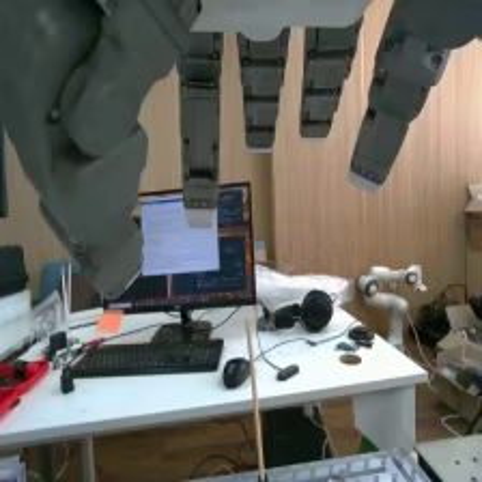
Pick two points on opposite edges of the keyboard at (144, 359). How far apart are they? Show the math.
Physical size ≈ 42.7 cm
Endpoints: (73, 364), (219, 355)
Size in the image = √((219 − 73)² + (364 − 355)²) = 146 px
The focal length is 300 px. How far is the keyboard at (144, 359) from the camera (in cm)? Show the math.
Distance from the camera = focal length × physical size ÷ size in the image = 300 × 42.7 ÷ 146 = 87.7 cm
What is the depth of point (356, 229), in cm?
259.0
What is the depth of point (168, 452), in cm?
172.6
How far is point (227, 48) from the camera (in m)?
2.541
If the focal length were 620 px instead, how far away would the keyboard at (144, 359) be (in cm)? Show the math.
Distance from the camera = focal length × physical size ÷ size in the image = 620 × 42.7 ÷ 146 = 181.3 cm
